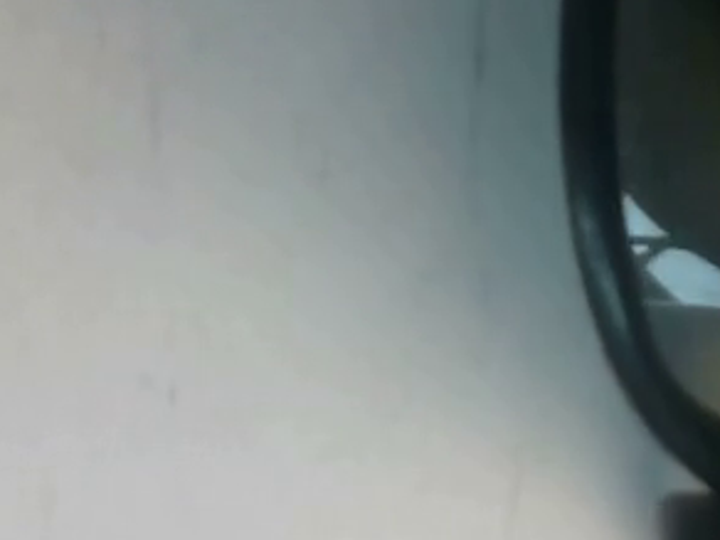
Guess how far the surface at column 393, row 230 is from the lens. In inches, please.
Depth: 5.3 in.
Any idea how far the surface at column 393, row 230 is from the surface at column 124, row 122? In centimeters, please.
That's roughly 2.5 cm.
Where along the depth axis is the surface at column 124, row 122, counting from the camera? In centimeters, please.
Around 13.4 cm.
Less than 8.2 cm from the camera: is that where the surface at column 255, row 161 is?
no
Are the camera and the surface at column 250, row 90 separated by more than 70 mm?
yes
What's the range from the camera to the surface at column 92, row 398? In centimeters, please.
Close to 14.2 cm.
